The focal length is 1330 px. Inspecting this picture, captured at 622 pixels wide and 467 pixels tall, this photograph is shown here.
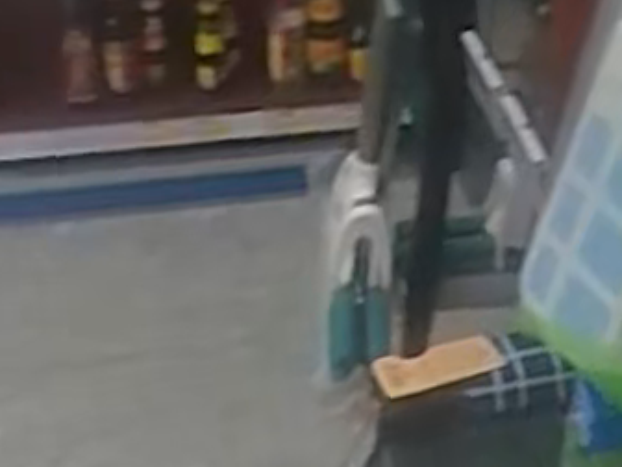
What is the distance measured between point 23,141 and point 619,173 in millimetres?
2261

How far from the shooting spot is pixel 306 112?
2.713 metres

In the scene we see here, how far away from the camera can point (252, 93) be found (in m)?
2.736

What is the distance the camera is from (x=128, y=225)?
9.549ft

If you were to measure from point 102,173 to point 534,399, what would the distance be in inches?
76.54

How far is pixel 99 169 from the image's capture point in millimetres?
2856

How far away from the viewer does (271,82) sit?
269.2cm

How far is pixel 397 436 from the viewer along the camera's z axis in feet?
3.493

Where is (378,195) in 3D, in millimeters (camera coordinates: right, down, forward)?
(58, -33, 1140)

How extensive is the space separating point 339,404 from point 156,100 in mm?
1802

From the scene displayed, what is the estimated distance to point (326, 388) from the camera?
107.5 centimetres

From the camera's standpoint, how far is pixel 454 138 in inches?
44.18

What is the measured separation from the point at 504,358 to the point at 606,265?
340 mm

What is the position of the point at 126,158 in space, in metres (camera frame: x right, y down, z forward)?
(-0.395, -0.161, 2.855)

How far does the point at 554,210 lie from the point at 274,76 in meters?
2.033

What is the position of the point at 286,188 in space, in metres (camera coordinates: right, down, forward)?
(-0.053, -0.097, 2.822)

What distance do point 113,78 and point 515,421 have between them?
1.873m

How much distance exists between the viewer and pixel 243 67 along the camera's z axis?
272.2 cm
